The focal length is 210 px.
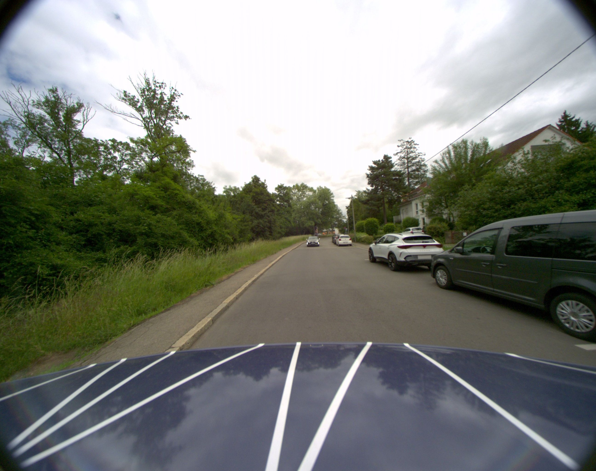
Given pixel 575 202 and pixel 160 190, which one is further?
pixel 160 190

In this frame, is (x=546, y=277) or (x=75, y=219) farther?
(x=75, y=219)

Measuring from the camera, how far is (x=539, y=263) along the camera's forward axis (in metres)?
3.29

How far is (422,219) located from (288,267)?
32938 millimetres

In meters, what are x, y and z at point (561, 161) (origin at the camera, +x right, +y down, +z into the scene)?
(9.50, -2.78, 7.57)

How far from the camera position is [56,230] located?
8.47 metres

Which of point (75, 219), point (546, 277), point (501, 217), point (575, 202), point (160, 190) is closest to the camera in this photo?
point (546, 277)

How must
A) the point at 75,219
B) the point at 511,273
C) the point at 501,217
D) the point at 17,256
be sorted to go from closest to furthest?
the point at 511,273, the point at 17,256, the point at 75,219, the point at 501,217

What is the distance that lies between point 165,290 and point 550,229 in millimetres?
8413

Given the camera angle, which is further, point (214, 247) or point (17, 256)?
point (214, 247)

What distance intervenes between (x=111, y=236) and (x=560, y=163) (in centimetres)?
1968

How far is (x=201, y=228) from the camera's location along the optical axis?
43.0 feet

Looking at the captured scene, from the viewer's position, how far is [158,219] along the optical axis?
10.7m

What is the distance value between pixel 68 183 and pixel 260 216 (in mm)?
19037

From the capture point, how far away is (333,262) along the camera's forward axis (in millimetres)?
11669

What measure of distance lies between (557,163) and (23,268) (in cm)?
1933

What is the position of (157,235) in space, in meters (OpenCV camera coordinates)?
(-6.79, -0.10, 10.06)

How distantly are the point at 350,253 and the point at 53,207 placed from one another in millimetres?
16199

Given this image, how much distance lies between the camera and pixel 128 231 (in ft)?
30.1

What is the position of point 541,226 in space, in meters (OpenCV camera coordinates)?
(3.92, -0.18, 3.39)

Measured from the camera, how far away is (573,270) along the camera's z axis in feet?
9.48

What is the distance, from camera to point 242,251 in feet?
44.5

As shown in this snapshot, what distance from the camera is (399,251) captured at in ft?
25.3
